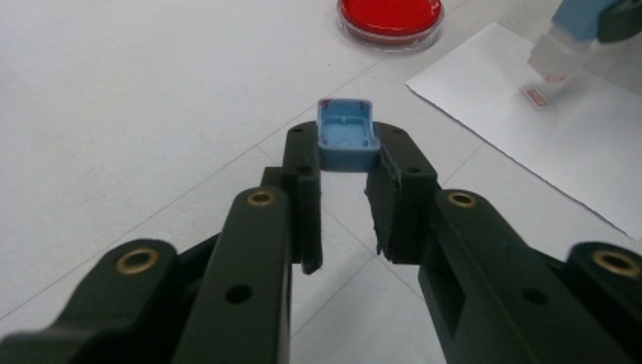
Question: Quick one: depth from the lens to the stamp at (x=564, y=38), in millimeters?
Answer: Estimated at 178 millimeters.

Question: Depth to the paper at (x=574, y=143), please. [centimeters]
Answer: It's 19.3 centimeters away.

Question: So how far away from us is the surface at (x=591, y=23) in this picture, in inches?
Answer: It's about 6.5 inches away.

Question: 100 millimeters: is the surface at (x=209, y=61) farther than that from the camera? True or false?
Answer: True

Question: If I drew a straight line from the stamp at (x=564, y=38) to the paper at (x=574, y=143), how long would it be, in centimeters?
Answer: ~6.0 centimeters

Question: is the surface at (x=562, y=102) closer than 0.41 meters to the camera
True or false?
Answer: True

